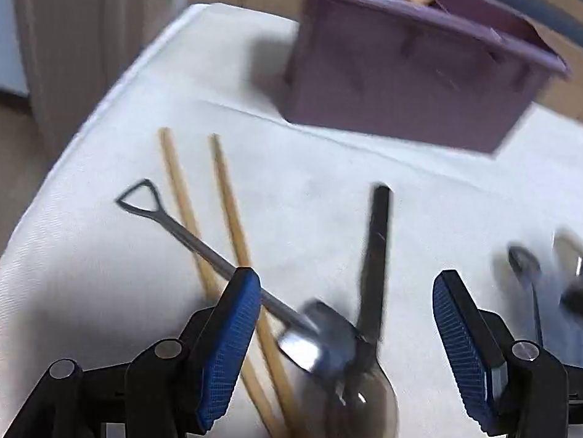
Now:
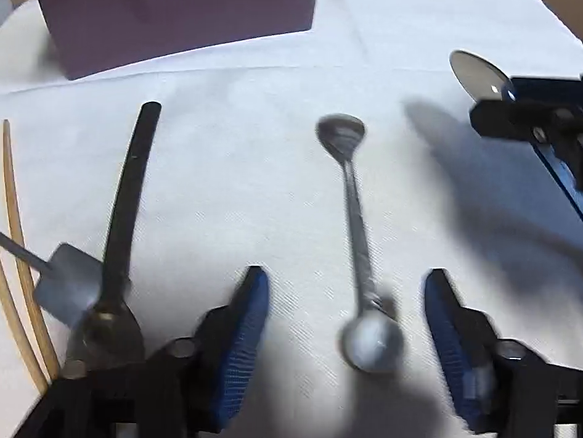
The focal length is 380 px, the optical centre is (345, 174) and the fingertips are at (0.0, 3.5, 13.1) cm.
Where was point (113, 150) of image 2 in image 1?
[351, 219]
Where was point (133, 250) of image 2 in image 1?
[383, 323]
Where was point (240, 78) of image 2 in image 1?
[446, 186]
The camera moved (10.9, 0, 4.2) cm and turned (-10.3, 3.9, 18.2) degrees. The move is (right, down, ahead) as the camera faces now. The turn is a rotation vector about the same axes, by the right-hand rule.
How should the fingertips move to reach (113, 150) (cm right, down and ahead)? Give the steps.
Match in image 1: (351, 219)
Lens distortion: too large to triangulate
Depth ≈ 16.9 cm
Right of the camera ≈ -11.9 cm
Down from the camera ≈ -1.3 cm
From the fingertips = (right, down, depth) - fingertips = (-11.9, -1.3, 16.9) - (0.0, 3.5, 13.1) = (-11.9, -4.8, 3.8) cm
Between the fingers? no
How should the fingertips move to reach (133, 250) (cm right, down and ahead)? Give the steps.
Match in image 1: (383, 323)
Lens distortion: too large to triangulate
Depth ≈ 14.0 cm
Right of the camera ≈ -8.9 cm
Down from the camera ≈ 3.2 cm
From the fingertips = (right, down, depth) - fingertips = (-8.9, 3.2, 14.0) - (0.0, 3.5, 13.1) = (-8.9, -0.3, 0.9) cm
Between the fingers? no
